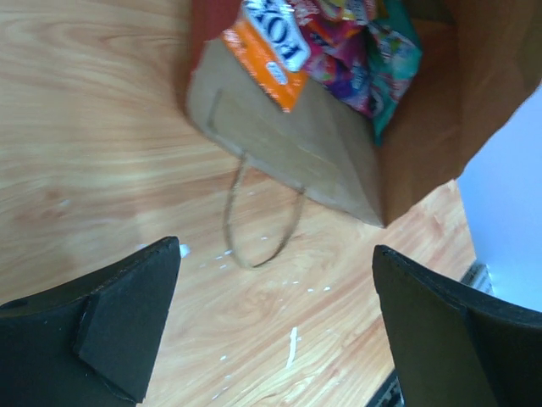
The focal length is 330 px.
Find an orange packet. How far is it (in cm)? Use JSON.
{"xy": [266, 40], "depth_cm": 29.4}
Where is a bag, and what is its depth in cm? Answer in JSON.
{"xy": [480, 68], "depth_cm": 30.7}
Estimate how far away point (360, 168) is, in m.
0.400
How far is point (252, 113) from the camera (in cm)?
29.9
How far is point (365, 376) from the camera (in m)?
0.360
